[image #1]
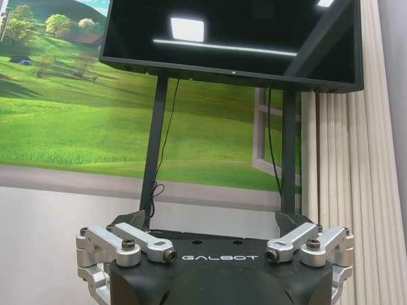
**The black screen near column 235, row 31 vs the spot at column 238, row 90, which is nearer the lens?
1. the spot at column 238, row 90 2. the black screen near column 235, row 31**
2

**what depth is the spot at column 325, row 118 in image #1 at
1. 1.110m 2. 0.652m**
1

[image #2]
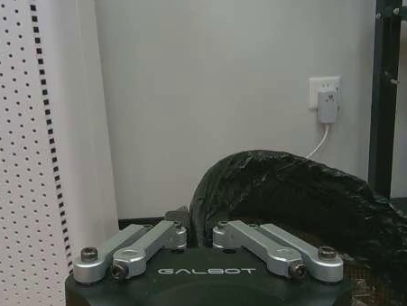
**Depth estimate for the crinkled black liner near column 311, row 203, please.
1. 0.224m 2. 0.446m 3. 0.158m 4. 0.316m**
4

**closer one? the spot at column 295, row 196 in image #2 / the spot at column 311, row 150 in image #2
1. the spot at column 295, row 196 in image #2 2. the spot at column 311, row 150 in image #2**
1

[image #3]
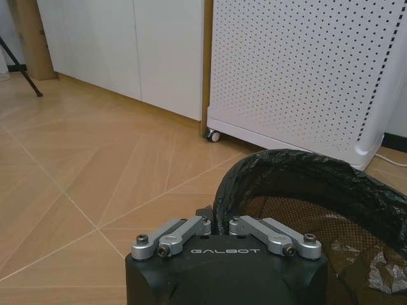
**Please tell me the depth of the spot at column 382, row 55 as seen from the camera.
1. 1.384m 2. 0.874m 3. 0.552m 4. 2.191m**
3

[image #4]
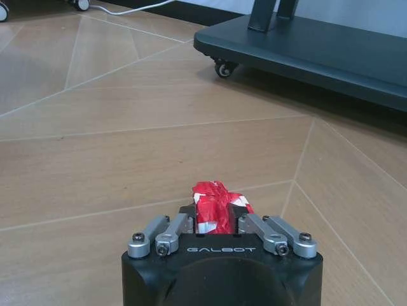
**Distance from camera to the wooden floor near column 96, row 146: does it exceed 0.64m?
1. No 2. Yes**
1

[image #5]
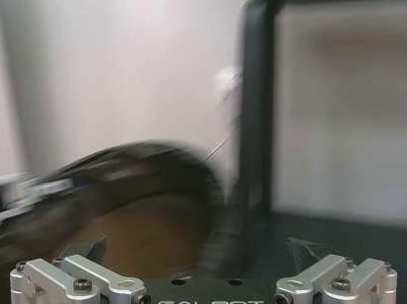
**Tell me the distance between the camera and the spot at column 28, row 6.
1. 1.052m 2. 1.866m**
1

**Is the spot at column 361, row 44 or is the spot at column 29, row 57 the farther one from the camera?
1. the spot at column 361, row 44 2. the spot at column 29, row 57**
2

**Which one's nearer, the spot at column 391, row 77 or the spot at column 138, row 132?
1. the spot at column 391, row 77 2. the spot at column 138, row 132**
1

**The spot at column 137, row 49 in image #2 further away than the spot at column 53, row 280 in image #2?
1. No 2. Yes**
2

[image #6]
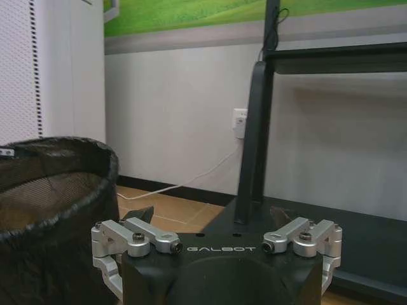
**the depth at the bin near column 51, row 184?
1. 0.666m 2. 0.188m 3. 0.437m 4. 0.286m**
3

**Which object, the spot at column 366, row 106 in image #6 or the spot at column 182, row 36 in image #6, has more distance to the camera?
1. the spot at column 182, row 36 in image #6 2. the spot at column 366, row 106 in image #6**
1

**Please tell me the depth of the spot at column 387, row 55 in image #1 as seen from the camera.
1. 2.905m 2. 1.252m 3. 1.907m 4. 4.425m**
2

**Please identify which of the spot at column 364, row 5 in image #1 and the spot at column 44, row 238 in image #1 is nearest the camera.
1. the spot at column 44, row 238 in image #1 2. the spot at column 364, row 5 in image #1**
1

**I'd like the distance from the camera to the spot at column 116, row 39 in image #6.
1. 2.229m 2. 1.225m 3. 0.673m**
2

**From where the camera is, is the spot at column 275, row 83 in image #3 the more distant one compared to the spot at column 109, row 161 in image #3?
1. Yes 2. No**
2

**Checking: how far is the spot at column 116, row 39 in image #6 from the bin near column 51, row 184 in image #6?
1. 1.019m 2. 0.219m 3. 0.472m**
1

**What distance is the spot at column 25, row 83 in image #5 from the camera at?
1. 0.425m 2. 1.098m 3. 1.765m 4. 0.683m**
2

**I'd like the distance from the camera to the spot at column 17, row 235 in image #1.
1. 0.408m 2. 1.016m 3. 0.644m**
2

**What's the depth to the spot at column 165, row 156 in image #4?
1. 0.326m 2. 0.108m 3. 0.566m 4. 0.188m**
1

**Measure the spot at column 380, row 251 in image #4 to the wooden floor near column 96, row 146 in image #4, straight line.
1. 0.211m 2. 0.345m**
2

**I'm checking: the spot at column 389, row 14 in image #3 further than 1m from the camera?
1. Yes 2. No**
2

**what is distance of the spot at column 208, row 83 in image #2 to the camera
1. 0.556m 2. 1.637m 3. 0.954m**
3

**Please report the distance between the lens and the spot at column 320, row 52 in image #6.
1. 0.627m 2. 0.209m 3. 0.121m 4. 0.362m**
1

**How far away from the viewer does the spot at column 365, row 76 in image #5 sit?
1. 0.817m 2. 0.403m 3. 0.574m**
1

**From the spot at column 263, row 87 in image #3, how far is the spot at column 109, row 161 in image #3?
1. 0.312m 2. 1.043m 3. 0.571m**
3

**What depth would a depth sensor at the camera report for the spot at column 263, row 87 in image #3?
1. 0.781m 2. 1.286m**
1

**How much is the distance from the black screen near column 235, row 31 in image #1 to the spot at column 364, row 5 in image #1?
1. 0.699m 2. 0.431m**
1

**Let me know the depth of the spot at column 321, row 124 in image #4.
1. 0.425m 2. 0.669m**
1

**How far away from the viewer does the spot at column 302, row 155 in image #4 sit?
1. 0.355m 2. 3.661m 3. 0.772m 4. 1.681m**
1

